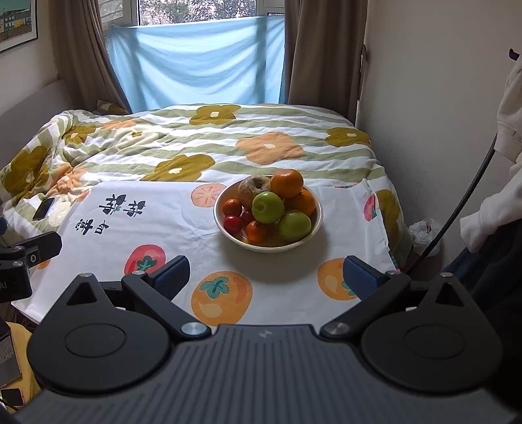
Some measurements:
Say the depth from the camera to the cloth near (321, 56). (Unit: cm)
It's about 129.3 cm away.

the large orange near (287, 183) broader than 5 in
No

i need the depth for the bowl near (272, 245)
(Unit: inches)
The camera is 15.9 in from the bowl near (272, 245).

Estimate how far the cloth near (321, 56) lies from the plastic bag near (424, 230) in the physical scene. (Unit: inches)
roughly 45.7 in

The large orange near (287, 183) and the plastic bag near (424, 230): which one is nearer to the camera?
That would be the large orange.

